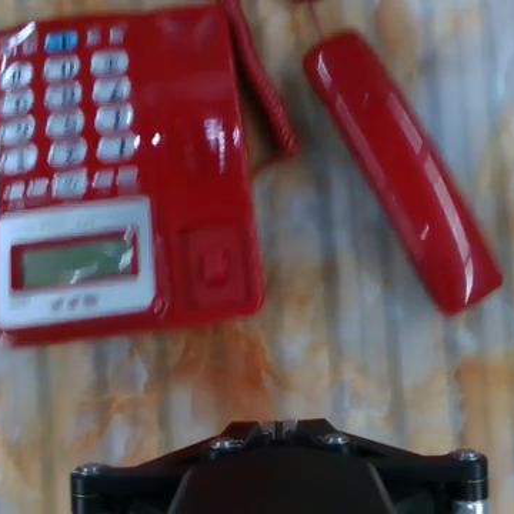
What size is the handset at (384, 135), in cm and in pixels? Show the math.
Actual span ~ 19.4 cm
Edge pixels: (330, 39), (478, 301)
Apparent span = sqrt((478 - 330)**2 + (301 - 39)**2) = 301 px
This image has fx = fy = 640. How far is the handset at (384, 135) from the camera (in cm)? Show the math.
Distance = focal length * actual span / apparent span = 640 * 19.4 / 301 = 41.2 cm
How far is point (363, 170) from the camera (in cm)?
41.1
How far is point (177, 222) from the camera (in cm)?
39.1
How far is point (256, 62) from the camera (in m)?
0.430
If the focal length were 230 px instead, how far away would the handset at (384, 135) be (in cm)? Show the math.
Distance = focal length * actual span / apparent span = 230 * 19.4 / 301 = 14.8 cm
